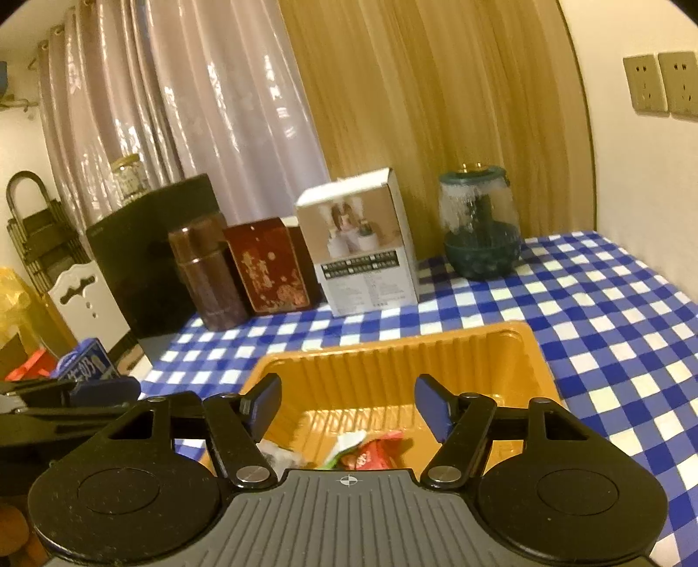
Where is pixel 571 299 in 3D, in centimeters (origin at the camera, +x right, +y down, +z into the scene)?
(30.1, -0.2, 36.8)

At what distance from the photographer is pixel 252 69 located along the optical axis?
1.121 m

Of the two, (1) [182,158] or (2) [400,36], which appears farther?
(1) [182,158]

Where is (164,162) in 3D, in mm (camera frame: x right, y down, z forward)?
(-890, -674, 1292)

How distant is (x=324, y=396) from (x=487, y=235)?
31.6 cm

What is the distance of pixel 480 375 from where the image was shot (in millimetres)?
283

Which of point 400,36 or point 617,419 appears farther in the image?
point 400,36

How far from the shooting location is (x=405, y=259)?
1.442 feet

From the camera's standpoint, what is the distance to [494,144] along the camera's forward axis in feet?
1.560

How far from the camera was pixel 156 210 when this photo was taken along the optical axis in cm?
65.9

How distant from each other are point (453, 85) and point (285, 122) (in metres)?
1.008

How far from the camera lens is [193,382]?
0.435m

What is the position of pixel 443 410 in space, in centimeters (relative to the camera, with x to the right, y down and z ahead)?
(2.9, 3.4, 9.4)

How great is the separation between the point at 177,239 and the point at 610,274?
2.302ft

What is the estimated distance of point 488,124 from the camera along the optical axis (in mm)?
459

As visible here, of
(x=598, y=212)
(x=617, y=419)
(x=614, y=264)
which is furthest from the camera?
(x=598, y=212)

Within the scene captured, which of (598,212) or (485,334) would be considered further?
(598,212)

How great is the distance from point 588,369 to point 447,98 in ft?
1.485

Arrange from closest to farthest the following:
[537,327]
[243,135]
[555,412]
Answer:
[555,412]
[537,327]
[243,135]

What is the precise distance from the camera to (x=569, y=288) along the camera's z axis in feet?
1.283

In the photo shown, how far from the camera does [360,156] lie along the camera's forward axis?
511 mm

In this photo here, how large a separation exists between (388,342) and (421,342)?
3.3cm
